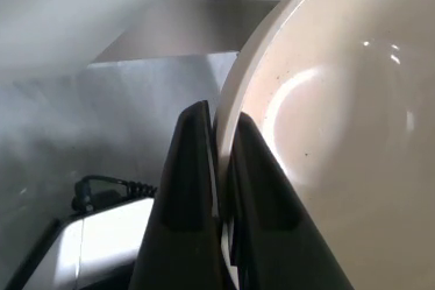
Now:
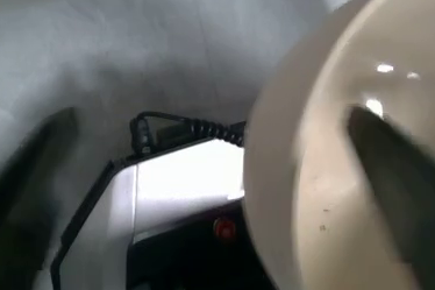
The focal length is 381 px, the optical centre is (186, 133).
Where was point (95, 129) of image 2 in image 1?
[26, 196]
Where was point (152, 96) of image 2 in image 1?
[81, 166]
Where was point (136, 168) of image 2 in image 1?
[82, 223]
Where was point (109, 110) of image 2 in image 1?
[41, 177]
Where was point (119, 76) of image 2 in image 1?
[52, 147]
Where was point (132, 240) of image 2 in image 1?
[75, 288]
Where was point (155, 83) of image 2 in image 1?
[84, 155]
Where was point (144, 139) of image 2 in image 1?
[87, 198]
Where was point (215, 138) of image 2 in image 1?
[147, 197]
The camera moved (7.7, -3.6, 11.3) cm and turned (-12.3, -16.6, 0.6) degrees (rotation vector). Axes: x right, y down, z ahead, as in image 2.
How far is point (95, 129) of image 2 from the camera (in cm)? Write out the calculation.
Same point in image 1: (26, 196)
Lens distortion: small
With the camera's turn undone = (26, 196) rotated by (12.3, 16.6, -0.6) degrees = (146, 113)
Shift in x = 146 - 95 = 51 px
Pixels from centre = 146 - 186 = -40 px
Depth = (focal length · move right - pixels from centre · move ahead) / shift = (381 · 7.7 - (-40) · 11.3) / 51 = (2933.7 - (-452)) / 51 = 3385.7 / 51 = 66.4 cm
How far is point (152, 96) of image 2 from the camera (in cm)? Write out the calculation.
Same point in image 1: (81, 166)
Lens distortion: small
With the camera's turn undone = (81, 166) rotated by (12.3, 16.6, -0.6) degrees = (194, 84)
Shift in x = 194 - 152 = 42 px
Pixels from centre = 194 - 186 = 8 px
Depth = (focal length · move right - pixels from centre · move ahead) / shift = (381 · 7.7 - 8 · 11.3) / 42 = (2933.7 - 90.4) / 42 = 2843.3 / 42 = 67.7 cm
